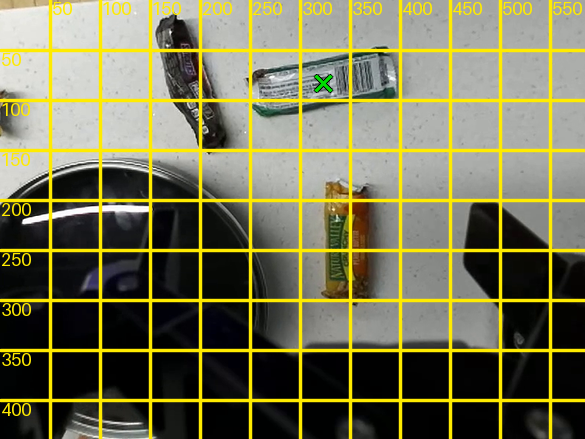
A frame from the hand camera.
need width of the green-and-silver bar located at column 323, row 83 roughly 4.0 centimetres
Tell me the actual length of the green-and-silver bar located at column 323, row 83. My estimate is 13.2 centimetres.
